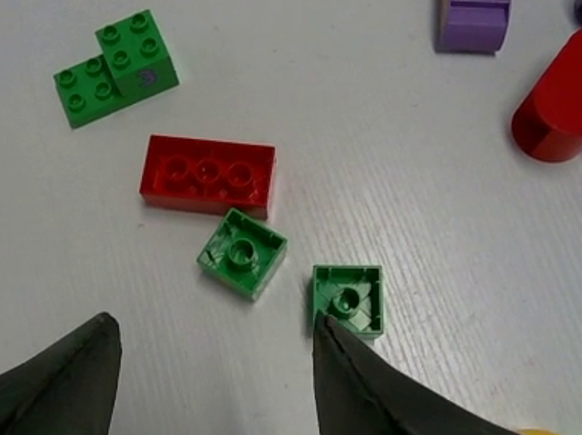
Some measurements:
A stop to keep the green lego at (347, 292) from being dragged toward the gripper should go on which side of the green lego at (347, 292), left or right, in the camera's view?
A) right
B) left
B
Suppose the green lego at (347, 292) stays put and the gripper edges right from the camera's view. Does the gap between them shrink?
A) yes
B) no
A
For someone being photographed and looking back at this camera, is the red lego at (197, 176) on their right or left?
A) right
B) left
A
